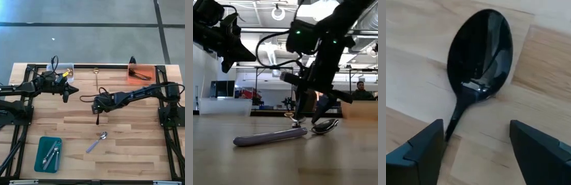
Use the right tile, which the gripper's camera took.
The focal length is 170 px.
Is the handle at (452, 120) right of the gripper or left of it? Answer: left
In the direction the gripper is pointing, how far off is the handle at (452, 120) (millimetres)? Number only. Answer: 7
